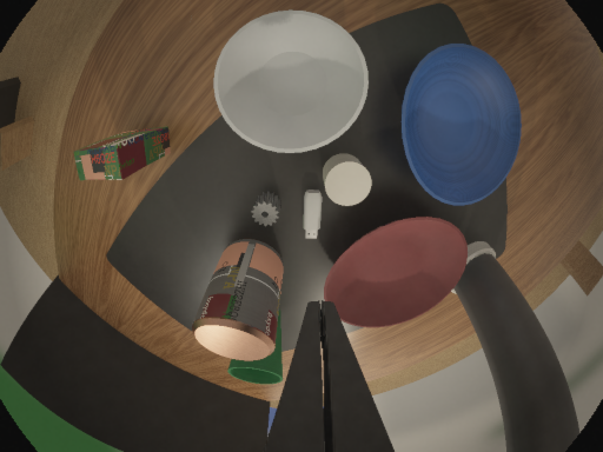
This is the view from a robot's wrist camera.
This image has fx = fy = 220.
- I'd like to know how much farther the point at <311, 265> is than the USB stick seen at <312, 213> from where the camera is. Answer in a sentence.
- The point at <311, 265> is more remote from the camera than the USB stick seen at <312, 213> by 0.049 m.
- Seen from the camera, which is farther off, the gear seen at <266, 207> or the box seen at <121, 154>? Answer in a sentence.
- Of the gear seen at <266, 207> and the box seen at <121, 154>, the more distant from the viewpoint is the gear.
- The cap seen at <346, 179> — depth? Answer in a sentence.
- The distance from the camera to the cap seen at <346, 179> is 0.165 m.
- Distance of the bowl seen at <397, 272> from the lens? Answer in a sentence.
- The distance from the camera to the bowl seen at <397, 272> is 0.252 m.
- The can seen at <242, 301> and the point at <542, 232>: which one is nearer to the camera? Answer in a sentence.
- Comparing the can seen at <242, 301> with the point at <542, 232>, the nearer to the camera is the can seen at <242, 301>.
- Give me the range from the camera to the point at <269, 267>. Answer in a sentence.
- The range from the camera to the point at <269, 267> is 0.205 m.
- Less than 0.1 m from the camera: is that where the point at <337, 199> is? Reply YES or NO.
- NO.
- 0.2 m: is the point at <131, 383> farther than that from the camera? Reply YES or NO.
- YES.
